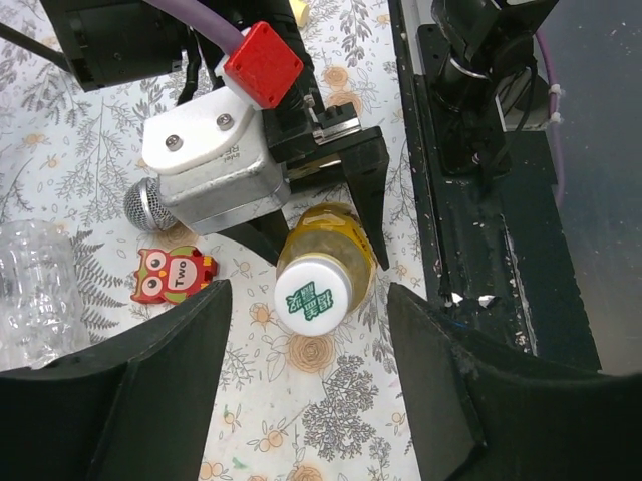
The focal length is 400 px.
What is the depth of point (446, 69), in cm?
38.6
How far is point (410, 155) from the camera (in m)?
0.409
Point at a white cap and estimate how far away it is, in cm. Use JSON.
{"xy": [313, 290], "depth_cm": 14.8}
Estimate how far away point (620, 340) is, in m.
0.345
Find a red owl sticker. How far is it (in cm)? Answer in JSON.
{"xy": [171, 278], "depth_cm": 34.9}
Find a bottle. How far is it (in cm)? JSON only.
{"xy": [326, 266], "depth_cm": 14.8}
